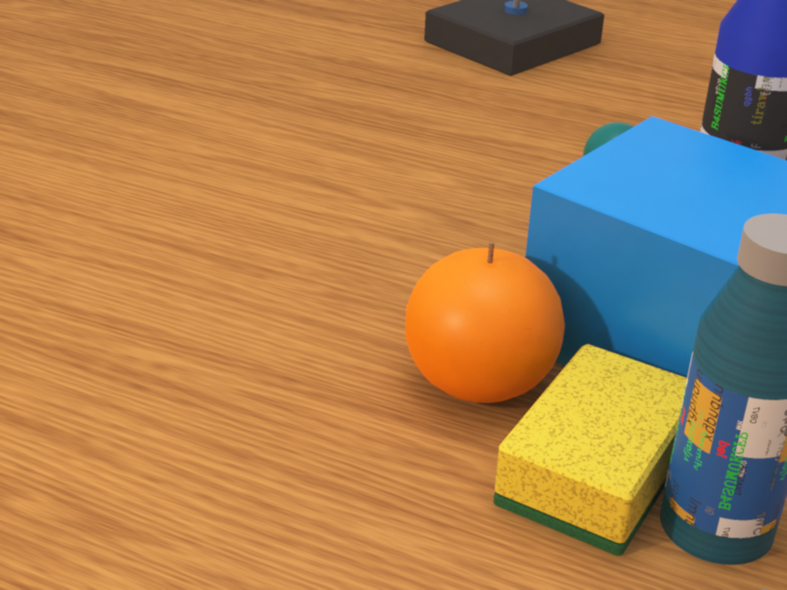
- Where along the depth axis is the sponge at column 592, row 449, counting from the camera? [cm] Reply in plain English.
- The depth is 49.8 centimetres.
- Please tell me the depth of point column 592, row 143 as seen from the camera. [cm] Reply in plain English.
- I'd say 75.0 centimetres.
- which is nearer, point column 207, row 196 or point column 400, row 467
Reply in plain English.
- point column 400, row 467
